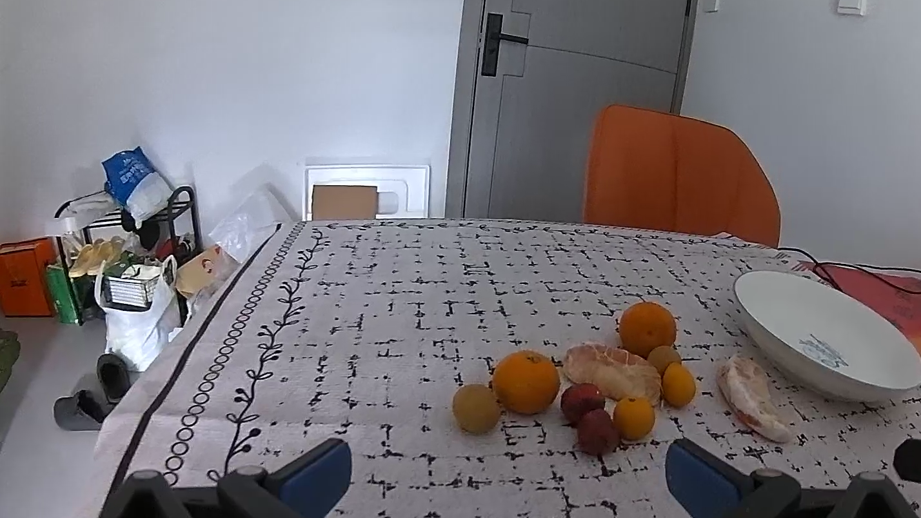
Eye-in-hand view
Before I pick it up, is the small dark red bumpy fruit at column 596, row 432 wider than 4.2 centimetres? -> No
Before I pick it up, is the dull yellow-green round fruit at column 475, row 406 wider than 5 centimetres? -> No
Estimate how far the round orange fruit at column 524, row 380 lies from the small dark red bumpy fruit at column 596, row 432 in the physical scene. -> About 5.1 centimetres, straight-line.
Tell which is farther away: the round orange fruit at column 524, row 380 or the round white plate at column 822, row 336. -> The round white plate is further away.
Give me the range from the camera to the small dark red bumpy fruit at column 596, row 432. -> About 25.5 centimetres from the camera.
